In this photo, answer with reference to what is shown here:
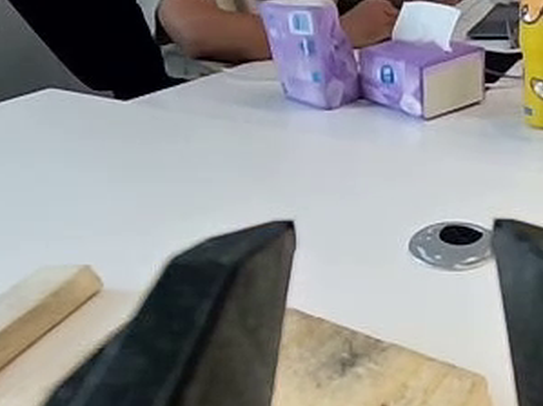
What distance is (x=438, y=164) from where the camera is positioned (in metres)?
0.468

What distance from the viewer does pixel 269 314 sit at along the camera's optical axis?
0.287 ft

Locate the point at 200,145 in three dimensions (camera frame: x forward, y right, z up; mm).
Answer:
(607, -72, 60)

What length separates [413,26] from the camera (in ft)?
2.027

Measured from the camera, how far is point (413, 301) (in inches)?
11.94

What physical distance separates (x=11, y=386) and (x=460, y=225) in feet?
0.893

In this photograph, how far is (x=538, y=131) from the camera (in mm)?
502

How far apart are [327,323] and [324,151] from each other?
0.306 meters

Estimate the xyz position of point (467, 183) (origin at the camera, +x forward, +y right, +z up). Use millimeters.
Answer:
(425, 157, 16)

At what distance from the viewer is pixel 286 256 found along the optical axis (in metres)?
0.096

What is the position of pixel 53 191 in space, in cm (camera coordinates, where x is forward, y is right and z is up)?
(54.5, -19.2, 1.0)

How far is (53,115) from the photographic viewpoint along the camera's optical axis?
80.1 cm

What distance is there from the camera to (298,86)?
68.4cm

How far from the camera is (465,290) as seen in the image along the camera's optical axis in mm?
301

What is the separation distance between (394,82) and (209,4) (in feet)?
1.560

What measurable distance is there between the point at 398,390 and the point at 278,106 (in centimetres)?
53.1
